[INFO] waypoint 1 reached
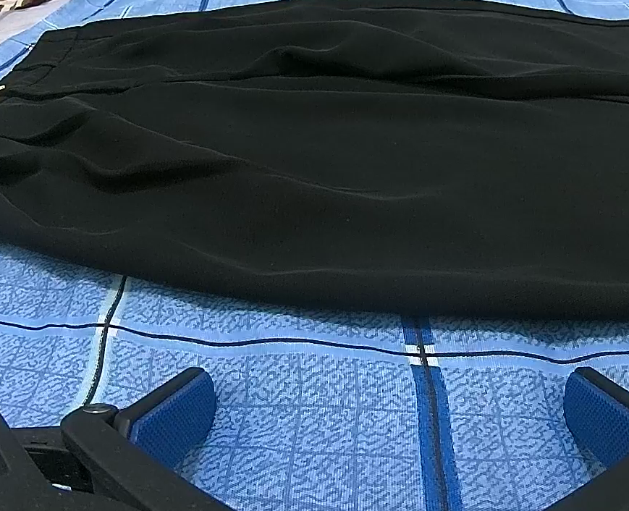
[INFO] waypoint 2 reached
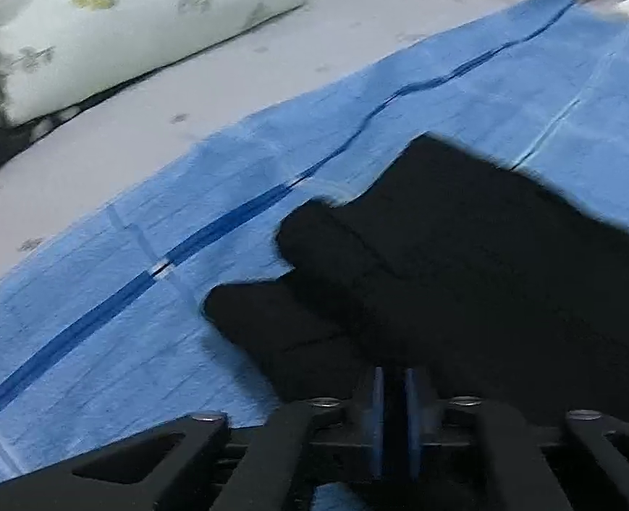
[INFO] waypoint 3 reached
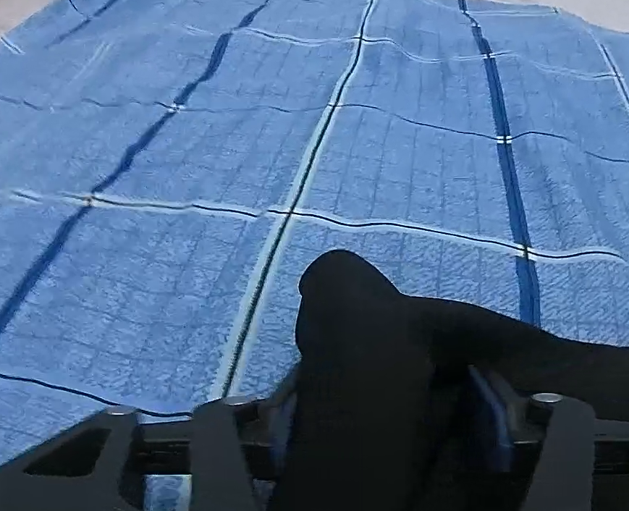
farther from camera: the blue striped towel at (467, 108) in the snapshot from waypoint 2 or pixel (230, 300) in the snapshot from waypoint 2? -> the blue striped towel at (467, 108) in the snapshot from waypoint 2
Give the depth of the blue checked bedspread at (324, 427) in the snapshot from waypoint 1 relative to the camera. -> 143 millimeters
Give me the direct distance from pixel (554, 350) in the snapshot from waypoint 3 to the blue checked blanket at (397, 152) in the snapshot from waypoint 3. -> 154 millimeters
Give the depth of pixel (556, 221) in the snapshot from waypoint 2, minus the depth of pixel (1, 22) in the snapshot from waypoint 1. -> -672 millimeters
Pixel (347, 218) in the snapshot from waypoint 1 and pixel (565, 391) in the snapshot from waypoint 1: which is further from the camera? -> pixel (347, 218) in the snapshot from waypoint 1
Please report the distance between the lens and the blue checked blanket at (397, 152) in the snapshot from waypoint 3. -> 283 millimeters
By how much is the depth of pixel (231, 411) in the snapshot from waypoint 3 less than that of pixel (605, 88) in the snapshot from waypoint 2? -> 368 millimeters
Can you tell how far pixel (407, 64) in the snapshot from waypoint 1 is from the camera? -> 319 millimeters
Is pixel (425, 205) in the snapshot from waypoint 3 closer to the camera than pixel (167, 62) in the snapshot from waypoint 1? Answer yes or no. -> yes
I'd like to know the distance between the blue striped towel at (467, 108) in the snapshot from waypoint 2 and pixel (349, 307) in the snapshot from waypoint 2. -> 262 millimeters
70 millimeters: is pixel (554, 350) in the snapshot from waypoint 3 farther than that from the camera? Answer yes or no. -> yes
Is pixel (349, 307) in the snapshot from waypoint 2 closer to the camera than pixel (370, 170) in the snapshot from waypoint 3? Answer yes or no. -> yes
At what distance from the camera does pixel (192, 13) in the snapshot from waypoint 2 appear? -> 466 millimeters
